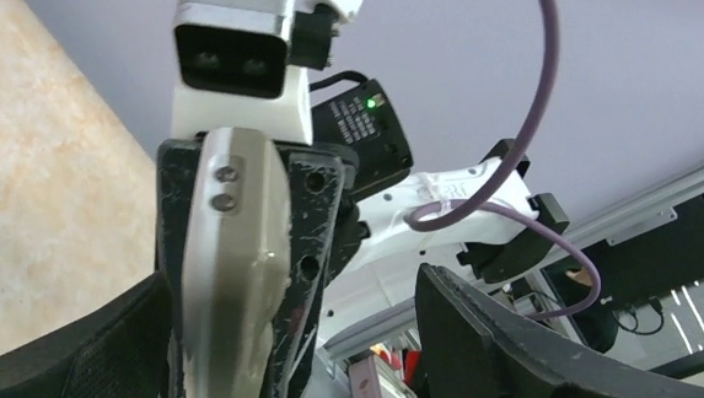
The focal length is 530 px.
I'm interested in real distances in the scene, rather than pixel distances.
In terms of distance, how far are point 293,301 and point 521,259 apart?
13.84 inches

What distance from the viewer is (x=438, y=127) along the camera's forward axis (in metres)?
0.805

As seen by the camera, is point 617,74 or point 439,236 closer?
point 439,236

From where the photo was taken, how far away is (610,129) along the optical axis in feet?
2.640

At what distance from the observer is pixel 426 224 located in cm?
40.7

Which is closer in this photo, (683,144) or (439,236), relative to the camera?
(439,236)

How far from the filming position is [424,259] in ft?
1.731

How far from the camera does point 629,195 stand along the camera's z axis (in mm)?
847

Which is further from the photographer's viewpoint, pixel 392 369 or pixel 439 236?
pixel 392 369

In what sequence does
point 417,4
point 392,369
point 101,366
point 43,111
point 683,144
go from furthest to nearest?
1. point 392,369
2. point 683,144
3. point 417,4
4. point 43,111
5. point 101,366

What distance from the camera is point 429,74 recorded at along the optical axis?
30.43 inches

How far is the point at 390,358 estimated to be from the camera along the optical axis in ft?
3.626

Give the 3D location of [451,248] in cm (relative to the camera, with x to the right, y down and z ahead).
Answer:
(9.4, 4.8, 51.9)

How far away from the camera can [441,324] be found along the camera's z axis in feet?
0.402

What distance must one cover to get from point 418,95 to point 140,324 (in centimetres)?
71.6

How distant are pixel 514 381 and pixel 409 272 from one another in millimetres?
446

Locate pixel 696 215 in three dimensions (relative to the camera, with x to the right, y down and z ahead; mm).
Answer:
(570, 28, 935)

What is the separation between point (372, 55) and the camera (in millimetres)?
763

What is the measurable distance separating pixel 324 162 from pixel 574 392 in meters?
0.146

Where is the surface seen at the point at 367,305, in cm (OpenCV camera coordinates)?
(1.5, 10.7, 53.7)

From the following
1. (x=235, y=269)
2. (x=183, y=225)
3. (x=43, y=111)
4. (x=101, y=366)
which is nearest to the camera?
(x=101, y=366)

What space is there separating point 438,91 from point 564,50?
17.6cm

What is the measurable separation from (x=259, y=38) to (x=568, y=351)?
14.2cm
